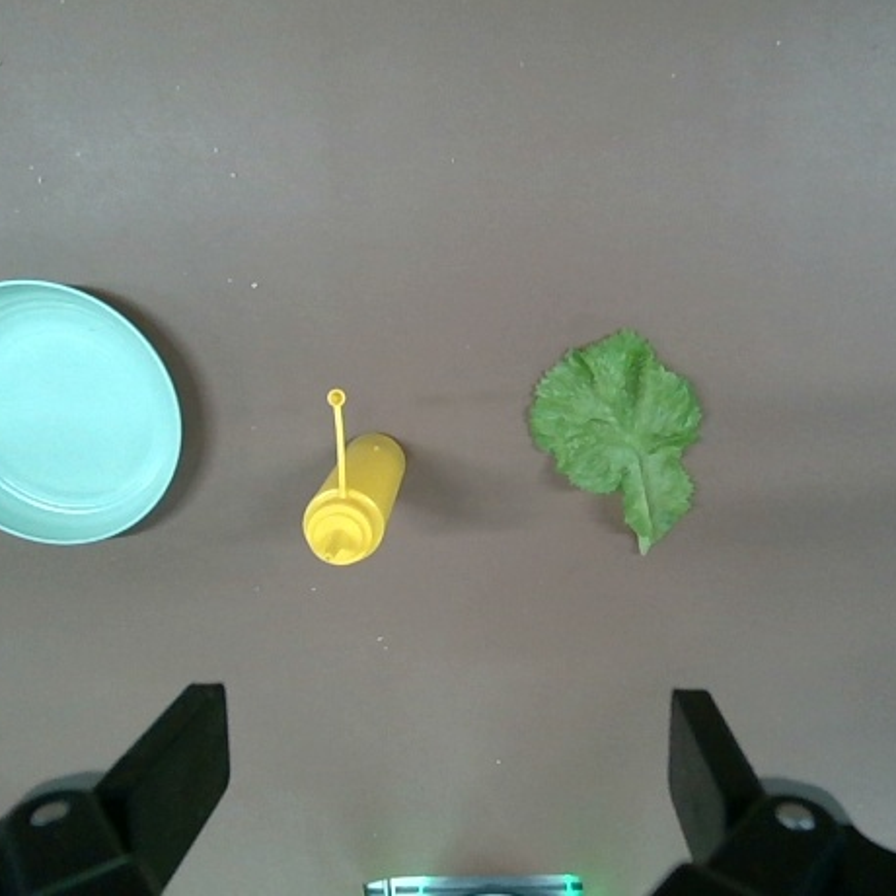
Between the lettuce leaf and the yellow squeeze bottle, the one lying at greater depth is the lettuce leaf.
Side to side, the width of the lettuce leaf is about 0.141 m.
